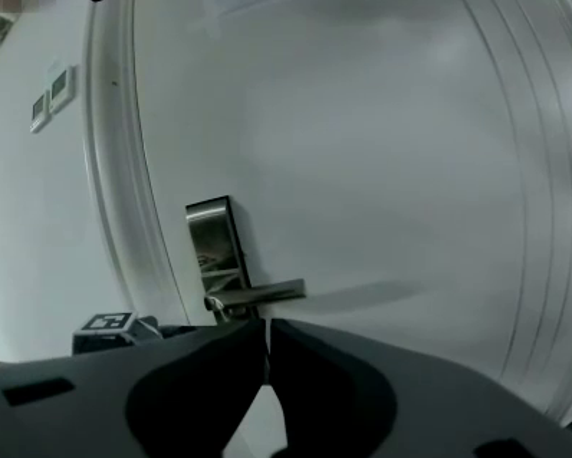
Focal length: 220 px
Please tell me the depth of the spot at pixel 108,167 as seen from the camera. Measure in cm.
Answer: Measured from the camera, the spot at pixel 108,167 is 28.1 centimetres away.
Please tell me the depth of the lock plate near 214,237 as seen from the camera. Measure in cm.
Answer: Measured from the camera, the lock plate near 214,237 is 29.7 centimetres away.
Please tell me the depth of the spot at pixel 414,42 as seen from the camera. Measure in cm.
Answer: Measured from the camera, the spot at pixel 414,42 is 22.0 centimetres away.
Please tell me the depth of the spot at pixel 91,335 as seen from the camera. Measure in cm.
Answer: Measured from the camera, the spot at pixel 91,335 is 17.1 centimetres away.
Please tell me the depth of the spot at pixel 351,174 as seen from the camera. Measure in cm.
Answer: Measured from the camera, the spot at pixel 351,174 is 26.8 centimetres away.
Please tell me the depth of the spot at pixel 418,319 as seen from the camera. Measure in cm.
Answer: Measured from the camera, the spot at pixel 418,319 is 29.1 centimetres away.
